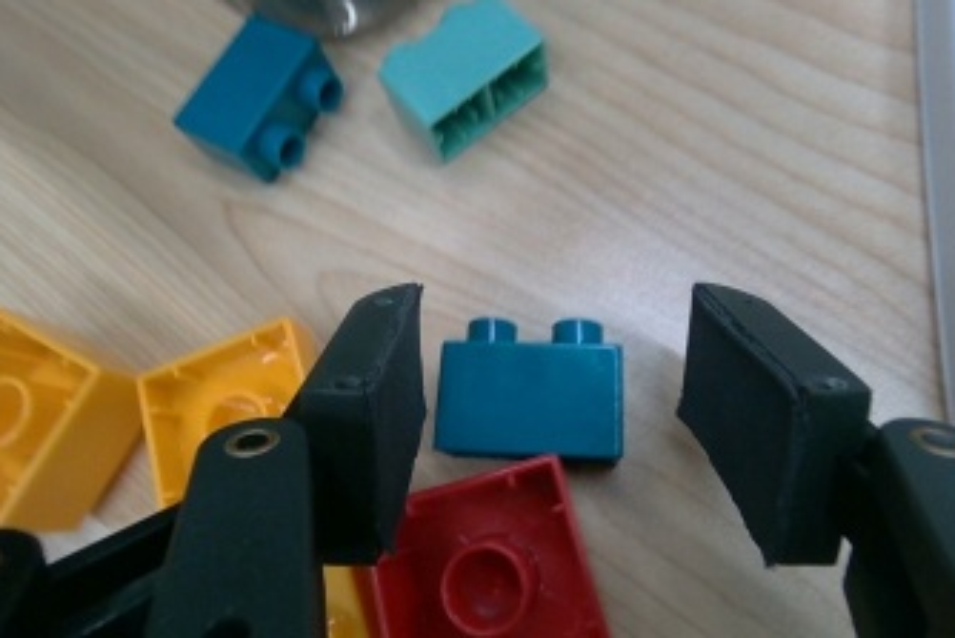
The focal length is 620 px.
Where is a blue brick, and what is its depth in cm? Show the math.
Location: (273, 84)
Endpoints: (223, 158), (312, 39)
Apparent size = √((312 − 223)² + (158 − 39)²) = 149 px
Physical size ≈ 3.3 cm
Distance from the camera = focal length × physical size / apparent size = 620 × 3.3 / 149 = 13.7 cm
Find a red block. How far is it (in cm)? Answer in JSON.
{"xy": [487, 573], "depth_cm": 9.9}
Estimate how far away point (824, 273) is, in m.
0.120
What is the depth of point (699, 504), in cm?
11.0
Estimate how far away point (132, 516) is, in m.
0.123
